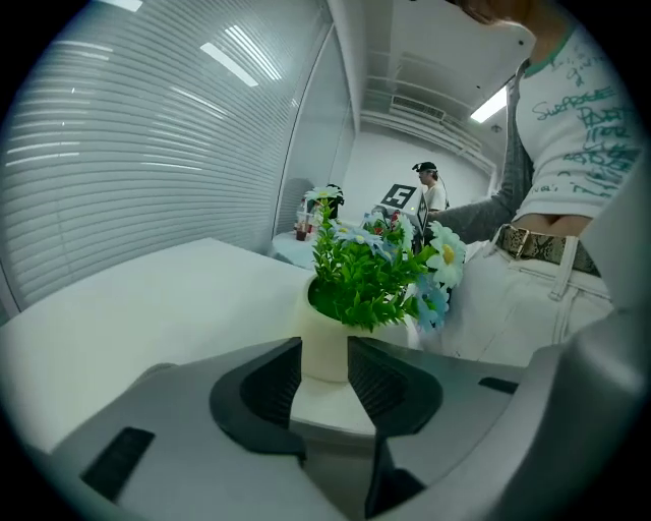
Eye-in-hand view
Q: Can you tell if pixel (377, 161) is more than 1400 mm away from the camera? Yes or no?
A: yes
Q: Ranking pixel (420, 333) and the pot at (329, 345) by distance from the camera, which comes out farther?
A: pixel (420, 333)
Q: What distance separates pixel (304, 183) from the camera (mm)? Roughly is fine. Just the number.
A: 1159
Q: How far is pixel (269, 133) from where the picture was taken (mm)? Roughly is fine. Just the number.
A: 582
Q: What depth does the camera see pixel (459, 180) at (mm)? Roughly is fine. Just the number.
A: 2375
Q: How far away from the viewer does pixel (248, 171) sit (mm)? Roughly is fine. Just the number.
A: 577
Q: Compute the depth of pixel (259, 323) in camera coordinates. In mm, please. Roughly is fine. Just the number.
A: 197
